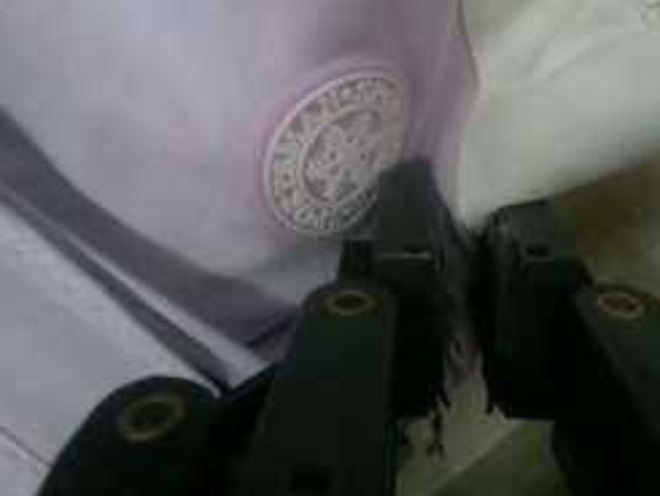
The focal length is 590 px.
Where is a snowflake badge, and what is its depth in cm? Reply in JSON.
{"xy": [340, 136], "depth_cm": 8.8}
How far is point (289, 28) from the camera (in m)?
0.08
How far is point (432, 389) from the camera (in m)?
0.08
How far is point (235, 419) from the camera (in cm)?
6.1
